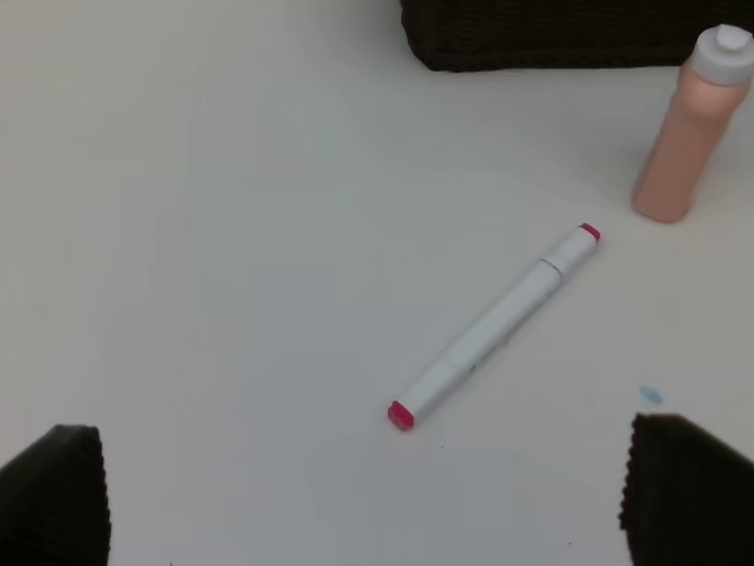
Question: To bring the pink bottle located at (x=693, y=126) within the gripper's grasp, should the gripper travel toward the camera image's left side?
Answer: No.

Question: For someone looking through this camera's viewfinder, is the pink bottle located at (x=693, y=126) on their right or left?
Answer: Right.

